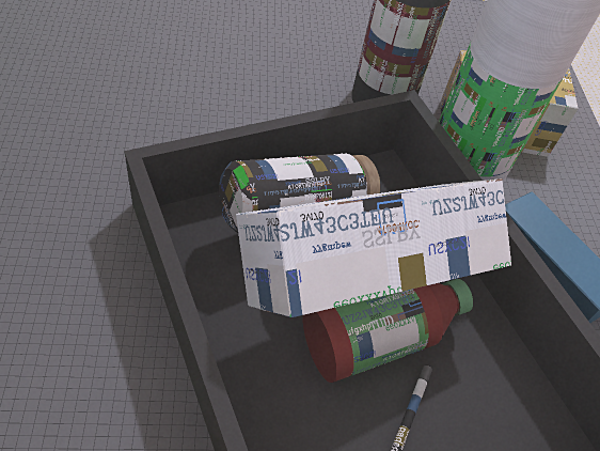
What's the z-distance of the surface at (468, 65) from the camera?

56.7 centimeters

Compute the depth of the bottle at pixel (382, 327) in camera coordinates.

48.7 centimeters

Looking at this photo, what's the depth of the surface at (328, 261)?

42.0 centimeters

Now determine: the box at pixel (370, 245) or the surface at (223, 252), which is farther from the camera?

the surface at (223, 252)

